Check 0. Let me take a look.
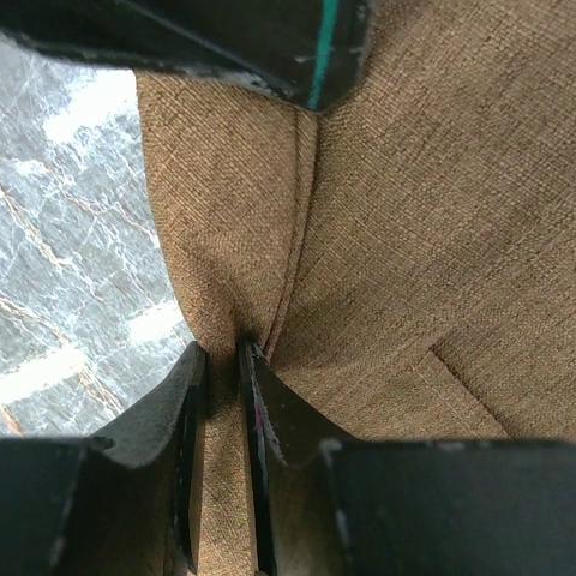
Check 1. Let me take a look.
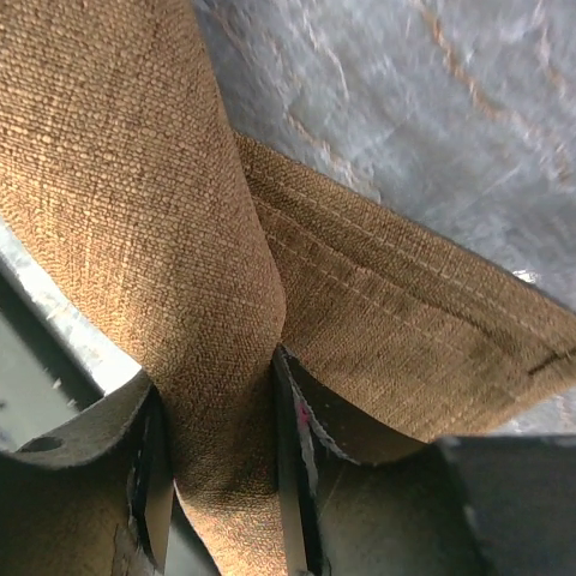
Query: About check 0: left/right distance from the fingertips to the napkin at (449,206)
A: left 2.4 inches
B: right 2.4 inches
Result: B
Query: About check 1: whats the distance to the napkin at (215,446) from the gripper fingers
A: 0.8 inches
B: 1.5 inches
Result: B
